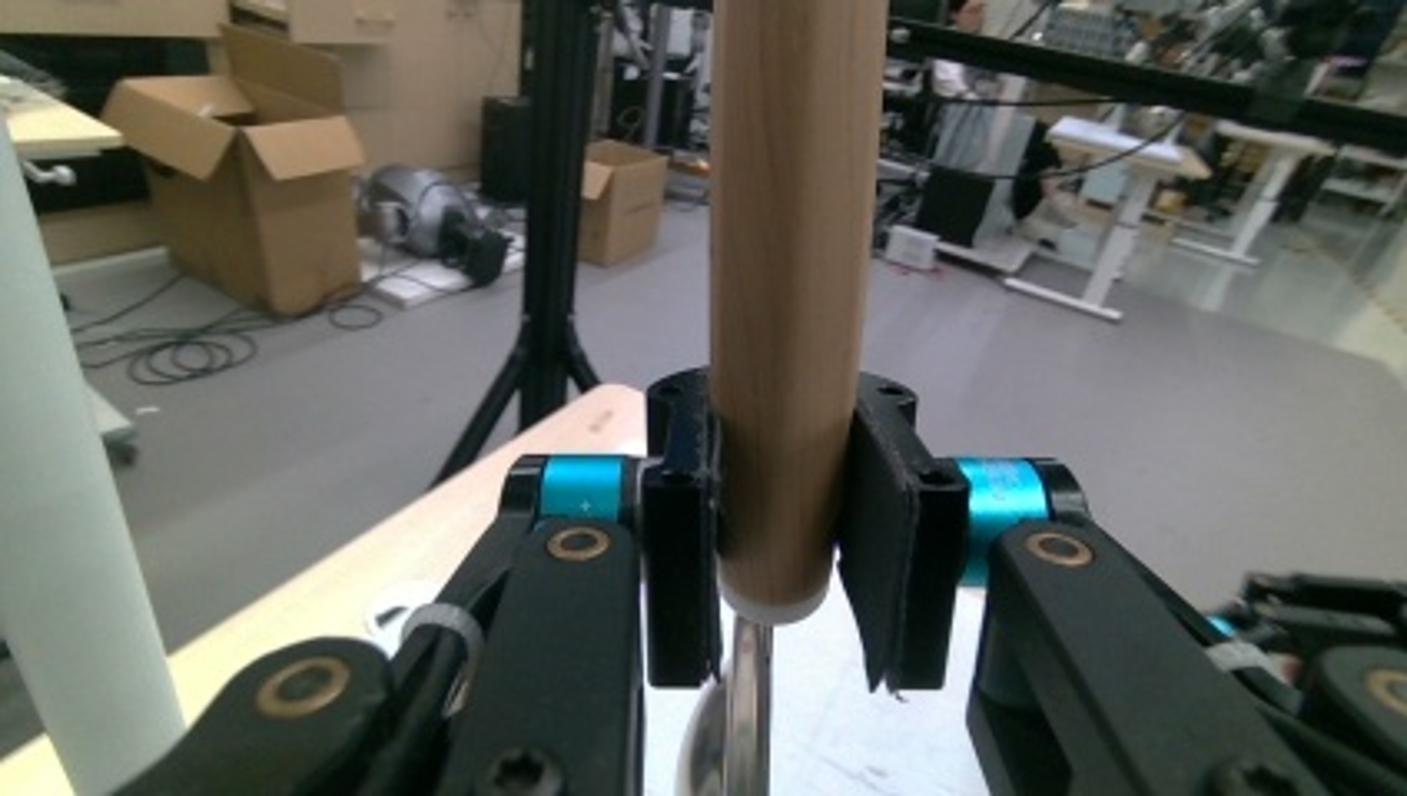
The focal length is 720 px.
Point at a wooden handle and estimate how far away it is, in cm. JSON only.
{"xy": [798, 64], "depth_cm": 7.8}
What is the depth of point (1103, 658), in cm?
5.6
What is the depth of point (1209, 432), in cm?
223.9
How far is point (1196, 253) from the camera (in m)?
4.215
